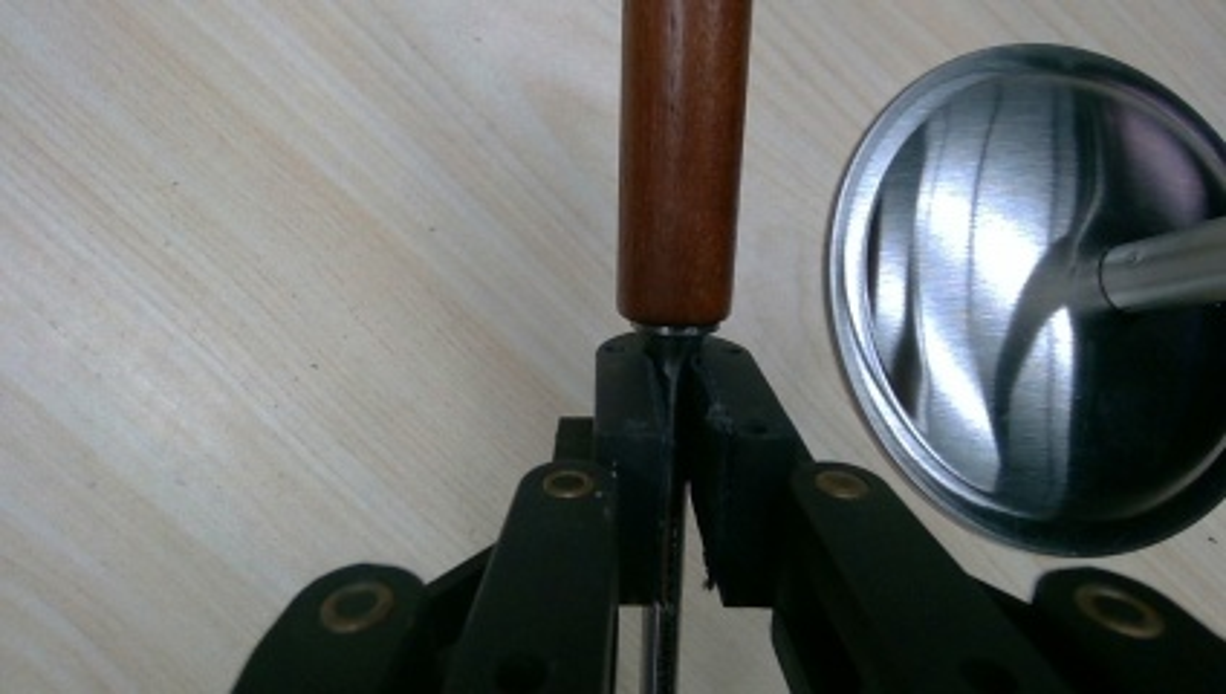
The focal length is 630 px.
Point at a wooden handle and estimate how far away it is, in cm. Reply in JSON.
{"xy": [683, 36], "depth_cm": 7.8}
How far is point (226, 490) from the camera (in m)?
0.143
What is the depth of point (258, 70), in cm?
15.3
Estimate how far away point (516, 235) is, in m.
0.159
